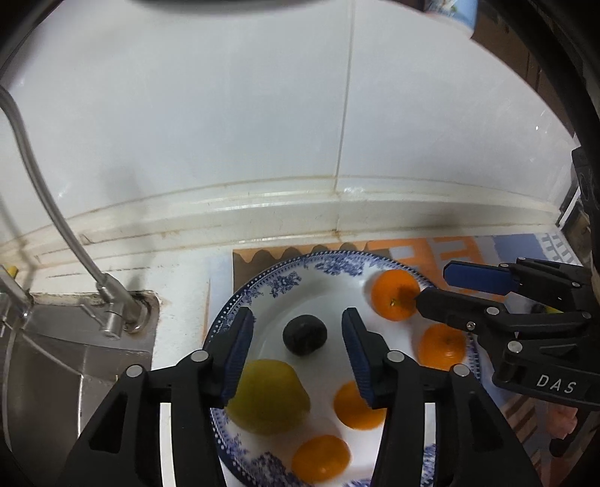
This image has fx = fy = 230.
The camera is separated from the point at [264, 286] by 7.4 inches.
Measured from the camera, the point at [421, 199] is 9.3 inches away.
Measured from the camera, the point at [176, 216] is 8.1 inches away.
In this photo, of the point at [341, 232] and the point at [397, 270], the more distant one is the point at [341, 232].
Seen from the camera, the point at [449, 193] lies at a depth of 9.6 inches.
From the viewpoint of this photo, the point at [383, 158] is 8.1 inches away.
